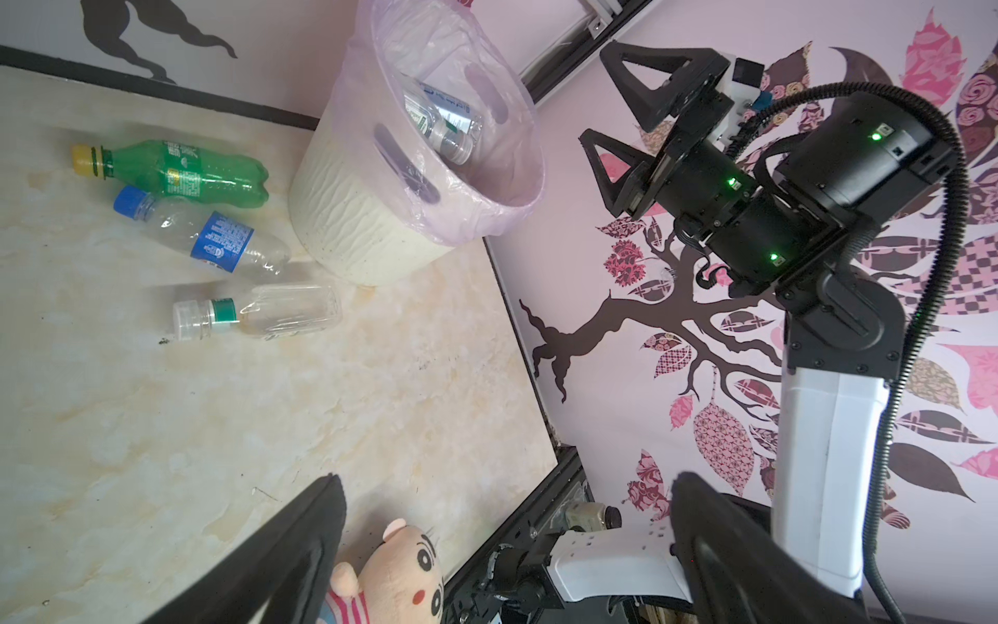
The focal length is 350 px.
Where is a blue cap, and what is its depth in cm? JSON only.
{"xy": [133, 196], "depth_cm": 35.9}
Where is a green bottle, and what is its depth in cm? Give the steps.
Location: (168, 167)
Edge pixels: (165, 195), (175, 143)
Apparent span = sqrt((175 - 165)**2 + (195 - 143)**2) = 53 px
Actual span ~ 5.5 cm
Depth = focal length * actual span / apparent span = 350 * 5.5 / 53 = 36.3 cm
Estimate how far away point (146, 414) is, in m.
0.35
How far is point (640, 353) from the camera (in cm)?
70.4
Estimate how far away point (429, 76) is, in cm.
50.3
